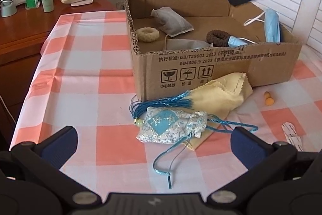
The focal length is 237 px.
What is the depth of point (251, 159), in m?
0.106
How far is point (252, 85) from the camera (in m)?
0.335
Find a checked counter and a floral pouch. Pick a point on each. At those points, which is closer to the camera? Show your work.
Checked counter: pixel (81, 62), depth ≈ 37.2 cm
Floral pouch: pixel (173, 124), depth ≈ 25.4 cm
Comparison: 25.4 < 37.2
Closer to the camera: floral pouch
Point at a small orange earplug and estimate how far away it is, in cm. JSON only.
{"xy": [268, 100], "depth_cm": 31.6}
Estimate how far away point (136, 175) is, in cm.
22.7
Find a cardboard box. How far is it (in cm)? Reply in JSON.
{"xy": [220, 65], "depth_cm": 29.7}
